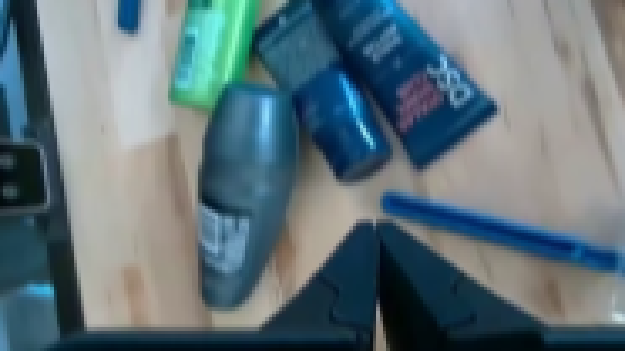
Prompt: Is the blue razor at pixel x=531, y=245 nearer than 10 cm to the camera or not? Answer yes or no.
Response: No.

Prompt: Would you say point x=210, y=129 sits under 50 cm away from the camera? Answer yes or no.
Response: Yes.

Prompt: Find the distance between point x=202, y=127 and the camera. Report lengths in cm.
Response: It's about 24.5 cm away.

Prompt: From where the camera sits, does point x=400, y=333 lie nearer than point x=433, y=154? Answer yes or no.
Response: Yes.

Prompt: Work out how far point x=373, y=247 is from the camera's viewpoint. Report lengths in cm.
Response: About 8.6 cm.

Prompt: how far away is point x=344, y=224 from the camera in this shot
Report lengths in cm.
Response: Somewhere near 21.4 cm.

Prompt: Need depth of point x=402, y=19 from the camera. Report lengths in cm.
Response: 18.5 cm or so.

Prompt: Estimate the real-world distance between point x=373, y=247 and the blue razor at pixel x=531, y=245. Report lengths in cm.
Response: They're about 12.2 cm apart.

